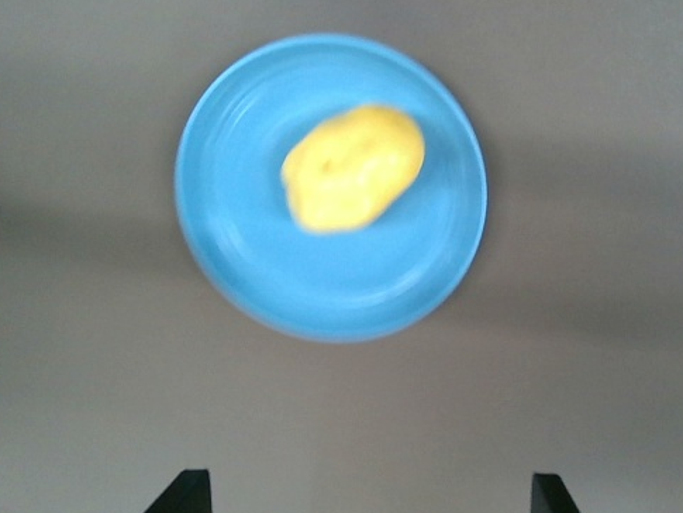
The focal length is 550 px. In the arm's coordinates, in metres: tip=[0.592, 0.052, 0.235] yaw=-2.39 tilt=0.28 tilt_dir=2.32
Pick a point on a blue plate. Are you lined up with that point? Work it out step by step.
Blue plate: at (359, 285)
Where the gripper would land: (392, 244)
Error right in the image: about -0.023 m
Error up in the image: about -0.030 m
Image right, in the arm's axes = (cos(yaw), sin(yaw)) = (cos(-2.39), sin(-2.39)) = (-0.731, -0.683)
Image up, in the arm's axes = (-sin(yaw), cos(yaw)) = (0.683, -0.731)
Move = error right * image right + error up * image up = -0.023 * (-0.731, -0.683) + (-0.030) * (0.683, -0.731) = (-0.004, 0.038) m
Target = tip + move = (0.592, 0.052) + (-0.004, 0.038) = (0.588, 0.090) m
Distance to move = sqrt((-0.004)^2 + 0.038^2) = 0.038 m
Lined up (within 0.02 m)? 0.038 >= 0.02, so no
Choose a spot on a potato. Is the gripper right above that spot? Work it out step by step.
Potato: at (349, 168)
Where the gripper would land: (392, 244)
Error right in the image: about -0.020 m
Error up in the image: about 0.062 m
Image right, in the arm's axes = (cos(yaw), sin(yaw)) = (cos(-2.39), sin(-2.39)) = (-0.731, -0.683)
Image up, in the arm's axes = (-sin(yaw), cos(yaw)) = (0.683, -0.731)
Move = error right * image right + error up * image up = -0.020 * (-0.731, -0.683) + 0.062 * (0.683, -0.731) = (0.057, -0.032) m
Target = tip + move = (0.592, 0.052) + (0.057, -0.032) = (0.649, 0.020) m
Distance to move = sqrt(0.057^2 + (-0.032)^2) = 0.065 m
Lined up (within 0.02 m)? 0.065 >= 0.02, so no
